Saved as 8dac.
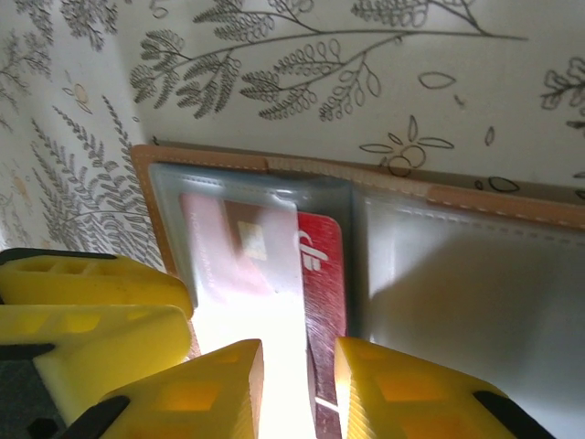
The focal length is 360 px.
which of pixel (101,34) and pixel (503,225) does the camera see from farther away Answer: Pixel (101,34)
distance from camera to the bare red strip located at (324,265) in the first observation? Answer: Approx. 8.6 centimeters
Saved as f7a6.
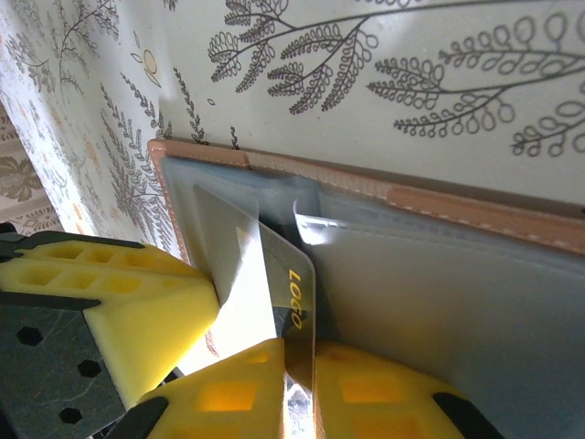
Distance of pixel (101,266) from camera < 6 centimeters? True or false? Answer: False
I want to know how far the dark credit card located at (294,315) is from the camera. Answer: Approx. 8.7 centimeters
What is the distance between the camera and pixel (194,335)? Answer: Approx. 11.9 centimeters
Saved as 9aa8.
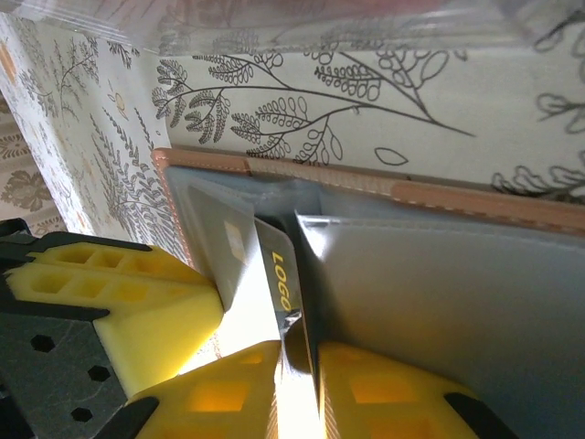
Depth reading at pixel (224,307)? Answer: Approx. 13.5 centimeters
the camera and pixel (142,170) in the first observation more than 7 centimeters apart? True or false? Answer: True
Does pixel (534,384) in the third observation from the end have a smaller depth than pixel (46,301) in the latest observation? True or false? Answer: True
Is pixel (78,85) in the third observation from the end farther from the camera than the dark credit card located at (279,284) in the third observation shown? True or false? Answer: True
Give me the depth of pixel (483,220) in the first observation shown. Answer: Approx. 6.7 centimeters
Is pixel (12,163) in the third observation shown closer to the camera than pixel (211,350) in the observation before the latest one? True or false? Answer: False
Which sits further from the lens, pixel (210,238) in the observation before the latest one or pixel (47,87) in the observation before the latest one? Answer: Pixel (47,87) in the observation before the latest one
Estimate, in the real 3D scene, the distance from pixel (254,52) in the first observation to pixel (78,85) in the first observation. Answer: Approx. 9.1 centimeters
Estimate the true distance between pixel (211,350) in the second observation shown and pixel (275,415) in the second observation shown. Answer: Approx. 11.9 centimeters
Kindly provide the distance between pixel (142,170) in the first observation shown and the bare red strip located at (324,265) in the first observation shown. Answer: Approx. 8.5 centimeters
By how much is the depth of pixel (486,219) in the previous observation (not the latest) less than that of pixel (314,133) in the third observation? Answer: 2.1 centimeters
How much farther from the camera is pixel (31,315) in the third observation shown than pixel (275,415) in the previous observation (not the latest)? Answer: 3.7 centimeters
